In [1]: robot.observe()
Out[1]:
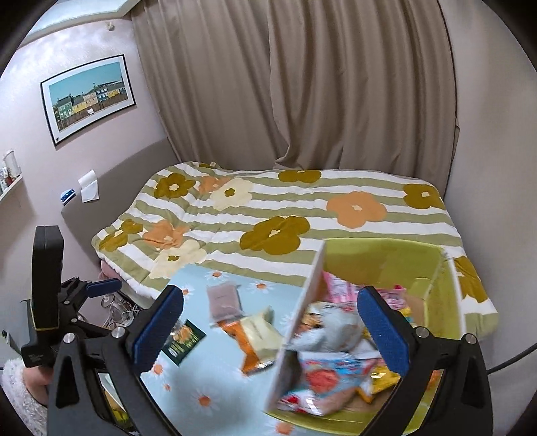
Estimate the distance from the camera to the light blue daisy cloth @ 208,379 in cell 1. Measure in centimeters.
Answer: 30.9 centimetres
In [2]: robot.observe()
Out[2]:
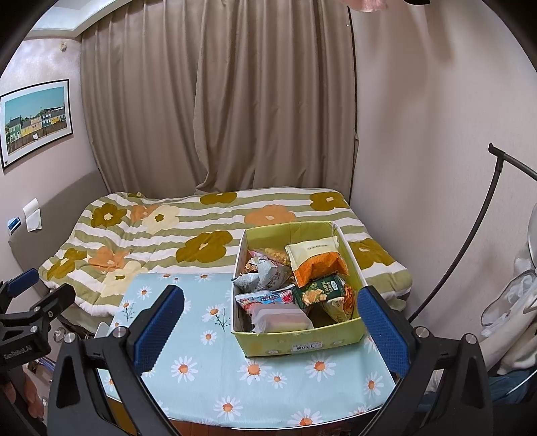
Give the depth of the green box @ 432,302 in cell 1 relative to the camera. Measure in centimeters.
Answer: 28.9 centimetres
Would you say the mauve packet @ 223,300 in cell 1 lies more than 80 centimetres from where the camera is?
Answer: No
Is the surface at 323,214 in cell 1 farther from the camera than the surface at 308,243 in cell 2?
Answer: Yes
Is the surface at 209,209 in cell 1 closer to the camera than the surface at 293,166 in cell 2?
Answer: Yes
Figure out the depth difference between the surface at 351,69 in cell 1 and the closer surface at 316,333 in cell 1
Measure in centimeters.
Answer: 61.2 centimetres
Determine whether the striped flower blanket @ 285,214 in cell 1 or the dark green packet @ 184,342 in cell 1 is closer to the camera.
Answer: The dark green packet
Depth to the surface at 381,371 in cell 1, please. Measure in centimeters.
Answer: 19.1 centimetres
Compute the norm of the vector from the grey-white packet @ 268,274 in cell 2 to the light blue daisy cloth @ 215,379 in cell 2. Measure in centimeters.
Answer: 25.3 centimetres
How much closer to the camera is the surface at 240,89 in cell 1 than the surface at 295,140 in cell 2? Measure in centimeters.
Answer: 24.2 centimetres
